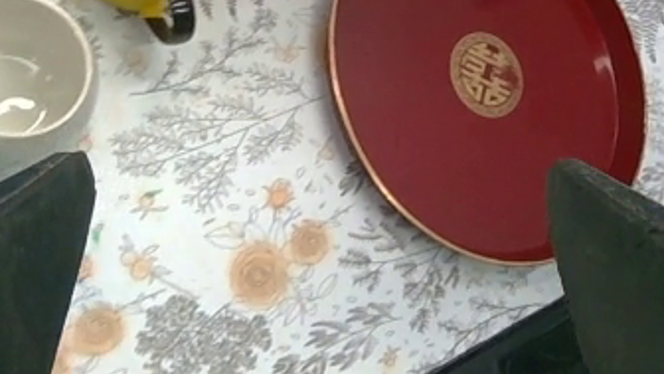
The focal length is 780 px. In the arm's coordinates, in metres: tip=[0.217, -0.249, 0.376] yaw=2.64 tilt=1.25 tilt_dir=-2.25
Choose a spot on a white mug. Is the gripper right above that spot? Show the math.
White mug: at (8, 74)
Spot straight below the gripper: (38, 287)
Error right in the image ≈ -0.032 m
Error up in the image ≈ 0.124 m
Image right, in the arm's axes = (cos(yaw), sin(yaw)) = (cos(2.64), sin(2.64)) = (-0.877, 0.481)
Image up, in the arm's axes = (-sin(yaw), cos(yaw)) = (-0.481, -0.877)
Move = error right × image right + error up × image up = -0.032 × (-0.877, 0.481) + 0.124 × (-0.481, -0.877) = (-0.032, -0.124) m
Goal = tip + move = (0.217, -0.249) + (-0.032, -0.124) = (0.185, -0.373) m
Length of the move = √((-0.032)² + (-0.124)²) = 0.128 m
Lined up (within 0.02 m)? 0.128 ≥ 0.02, so no
